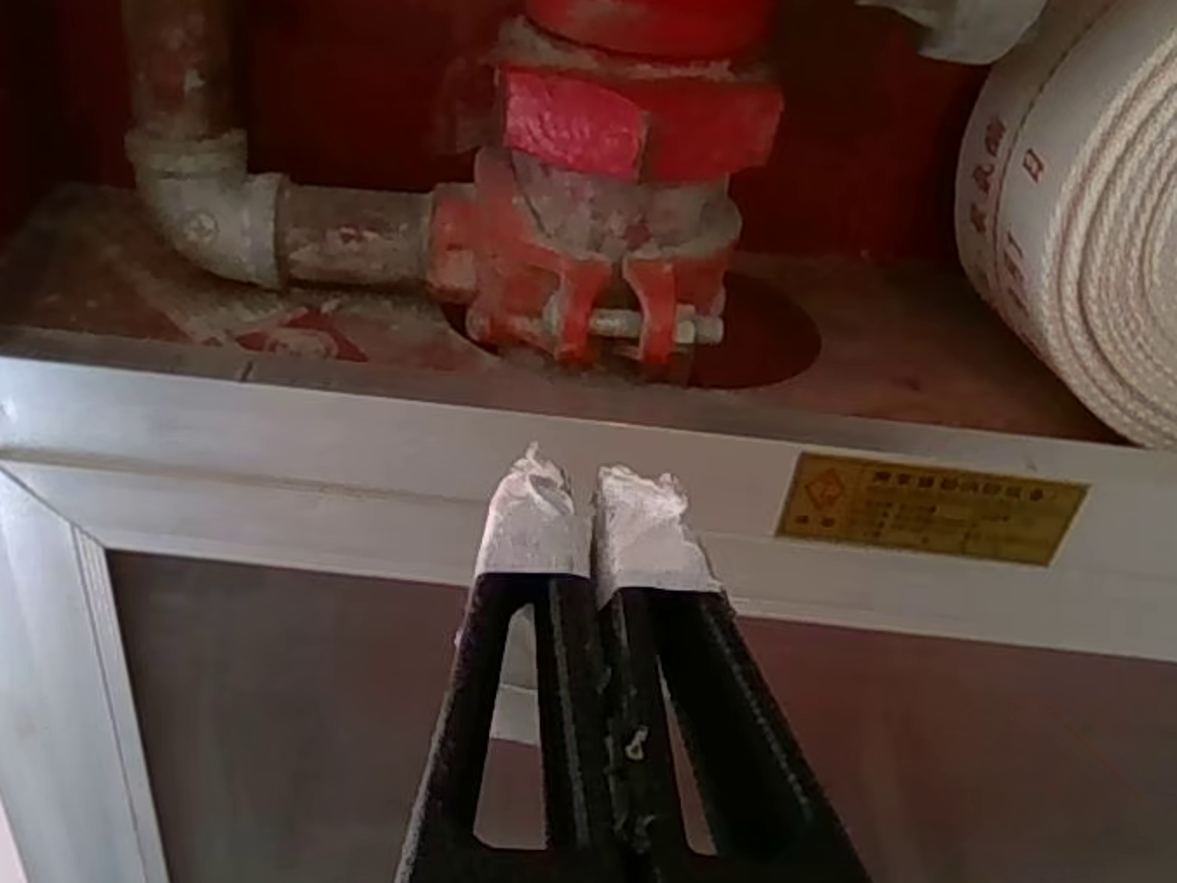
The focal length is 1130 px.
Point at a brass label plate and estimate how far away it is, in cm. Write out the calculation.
Position in the image: (930, 511)
Edge pixels: (788, 493), (1070, 526)
Apparent span = √((1070 - 788)² + (526 - 493)²) = 284 px
True span ≈ 9.3 cm
Distance = focal length × true span / apparent span = 1130 × 9.3 / 284 = 37.0 cm
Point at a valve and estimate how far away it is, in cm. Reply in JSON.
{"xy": [641, 126], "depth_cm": 33.7}
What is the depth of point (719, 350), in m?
0.408
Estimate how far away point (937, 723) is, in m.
0.434
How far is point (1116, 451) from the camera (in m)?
0.361
